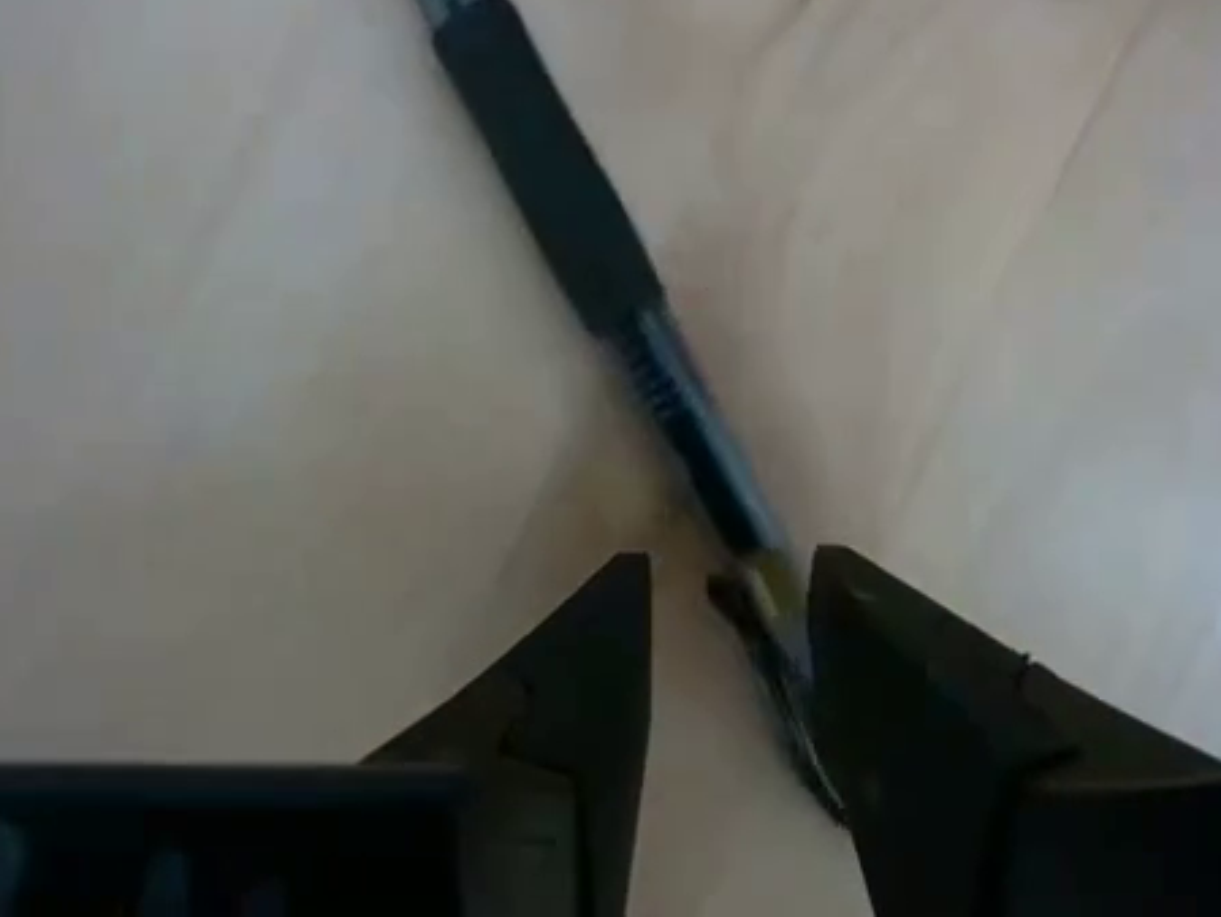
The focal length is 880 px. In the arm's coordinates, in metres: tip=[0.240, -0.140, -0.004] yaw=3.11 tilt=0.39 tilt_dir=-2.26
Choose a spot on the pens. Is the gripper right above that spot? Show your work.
Pens: at (579, 199)
Spot straight below the gripper: (697, 582)
Gap right in the picture ≈ -0.017 m
Gap up in the picture ≈ 0.048 m
Picture right, in the arm's axes = (cos(yaw), sin(yaw)) = (cos(3.11), sin(3.11)) = (-1.000, 0.032)
Picture up, in the arm's axes = (-sin(yaw), cos(yaw)) = (-0.032, -1.000)
Move = gap right × picture right + gap up × picture up = -0.017 × (-1.000, 0.032) + 0.048 × (-0.032, -1.000) = (0.015, -0.049) m
Target = tip + move = (0.240, -0.140) + (0.015, -0.049) = (0.255, -0.189) m
Distance to move = √(0.015² + (-0.049)²) = 0.051 m
Lined up (within 0.02 m)? 0.051 ≥ 0.02, so no
